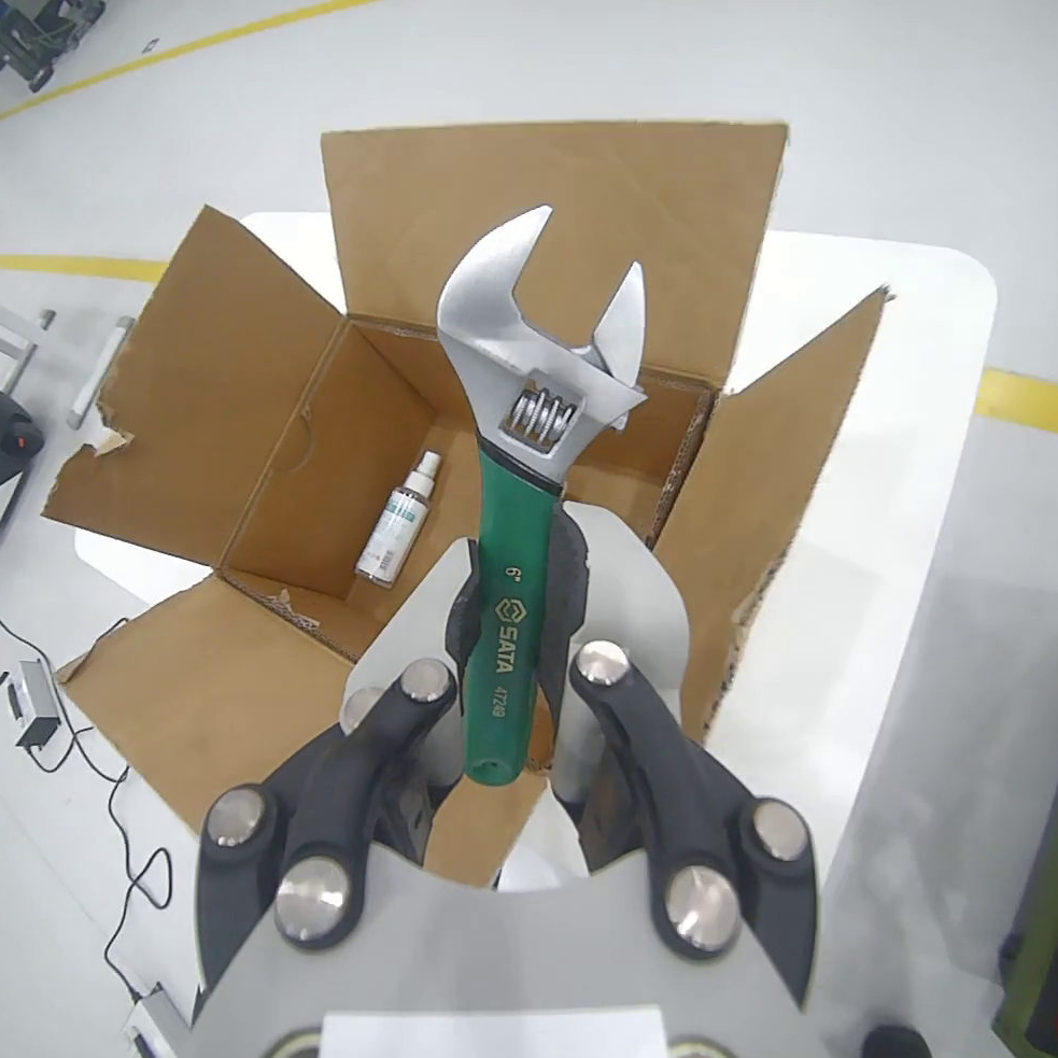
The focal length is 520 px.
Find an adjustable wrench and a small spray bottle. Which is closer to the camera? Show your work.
Adjustable wrench: pixel (523, 506), depth ~ 11.7 cm
Small spray bottle: pixel (401, 519), depth ~ 49.4 cm
Comparison: 11.7 < 49.4
Answer: adjustable wrench
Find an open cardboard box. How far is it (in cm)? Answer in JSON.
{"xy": [541, 183], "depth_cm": 28.4}
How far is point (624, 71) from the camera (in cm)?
137.8
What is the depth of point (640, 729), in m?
0.078
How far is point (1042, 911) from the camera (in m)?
0.622
